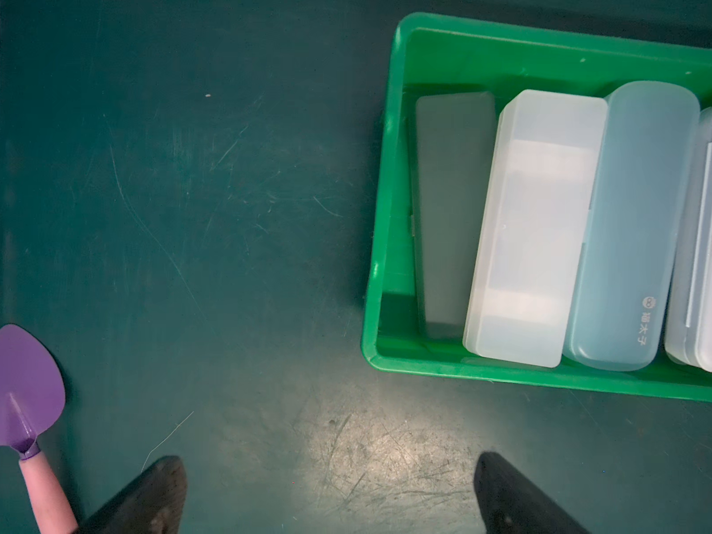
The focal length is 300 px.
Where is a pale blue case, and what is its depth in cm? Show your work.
Position in the image: (631, 221)
Edge pixels: (588, 218), (677, 233)
Span in the image = sqrt((677 - 588)**2 + (233 - 218)**2) = 90 px
Actual span ~ 7.3 cm
Distance = focal length * actual span / span in the image = 300 * 7.3 / 90 = 24.3 cm
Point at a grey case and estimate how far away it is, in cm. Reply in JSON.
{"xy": [447, 208], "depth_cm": 26.1}
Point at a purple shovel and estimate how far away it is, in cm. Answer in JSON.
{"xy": [18, 388], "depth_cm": 27.3}
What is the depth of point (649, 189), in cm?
24.3
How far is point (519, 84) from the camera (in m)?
0.26
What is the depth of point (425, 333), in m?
0.27
